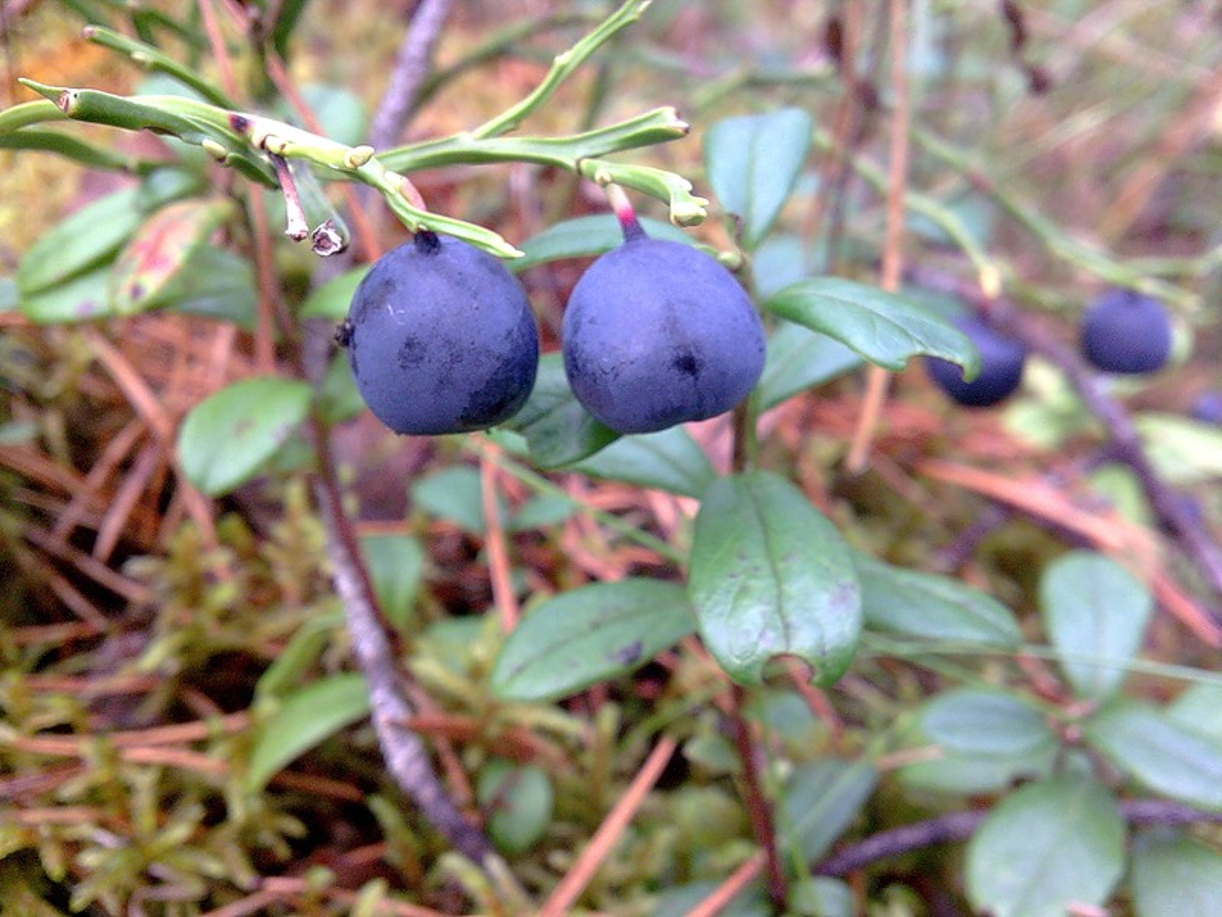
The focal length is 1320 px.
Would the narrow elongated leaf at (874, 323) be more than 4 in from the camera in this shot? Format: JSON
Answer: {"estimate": false}
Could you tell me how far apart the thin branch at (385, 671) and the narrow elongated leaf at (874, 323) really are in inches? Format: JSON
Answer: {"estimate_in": 1.6}
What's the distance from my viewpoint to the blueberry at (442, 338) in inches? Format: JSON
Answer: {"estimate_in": 2.1}
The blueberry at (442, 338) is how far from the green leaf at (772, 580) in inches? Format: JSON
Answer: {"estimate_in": 0.8}
